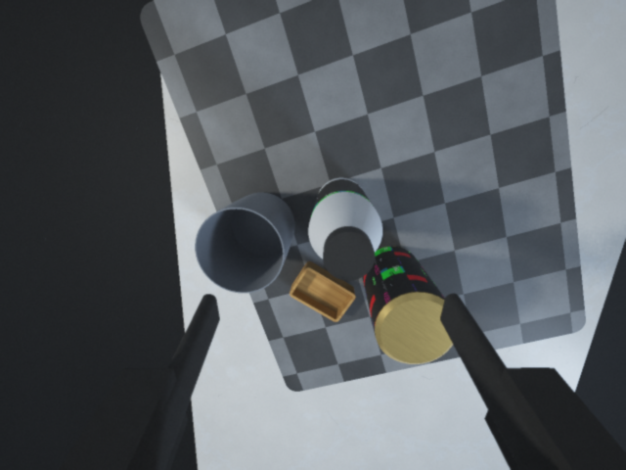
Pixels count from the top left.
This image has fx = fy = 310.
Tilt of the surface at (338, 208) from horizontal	68°
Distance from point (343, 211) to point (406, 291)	9.0 cm
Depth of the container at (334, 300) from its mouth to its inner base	1.8 cm
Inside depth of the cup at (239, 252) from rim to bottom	9.2 cm
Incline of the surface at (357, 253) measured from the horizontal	0°
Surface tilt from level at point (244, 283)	90°
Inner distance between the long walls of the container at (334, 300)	3.6 cm
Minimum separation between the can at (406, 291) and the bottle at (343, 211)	4.0 cm
